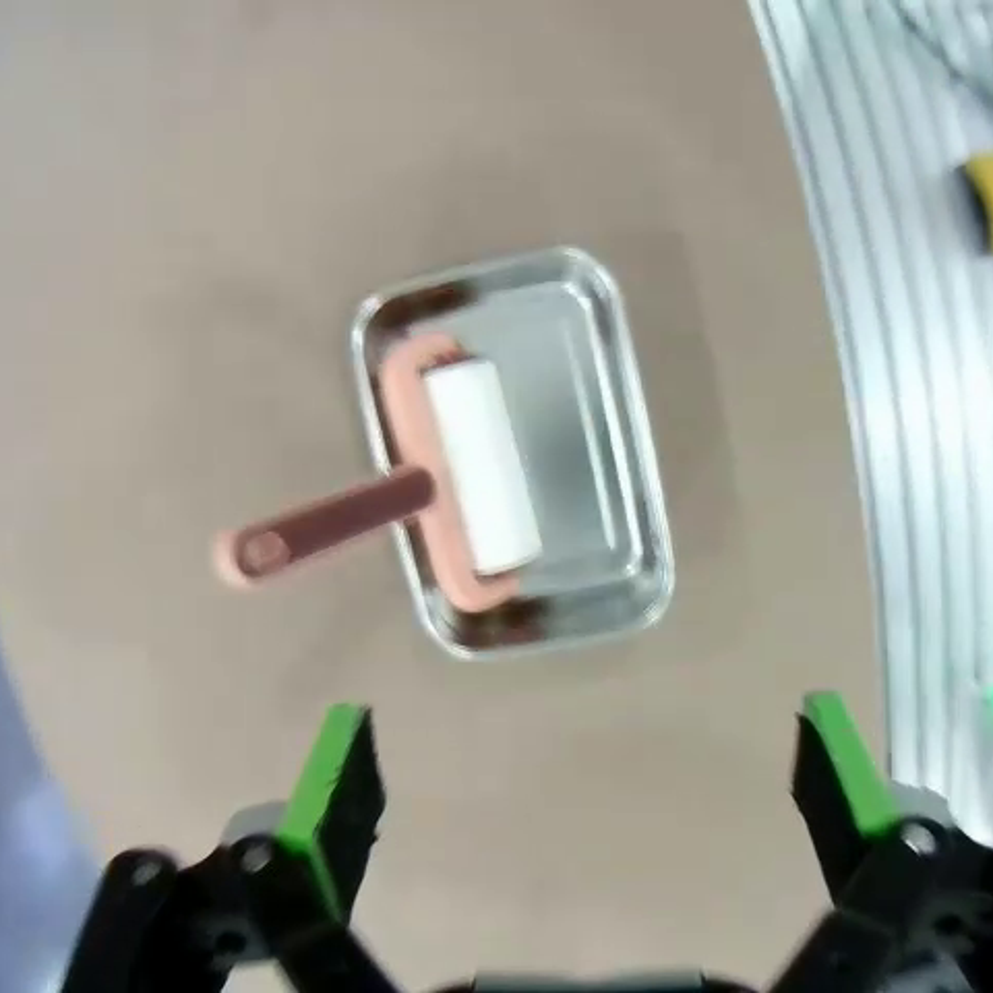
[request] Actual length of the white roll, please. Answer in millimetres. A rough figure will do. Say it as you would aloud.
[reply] one hundred four millimetres
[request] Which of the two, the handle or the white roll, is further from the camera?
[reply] the white roll
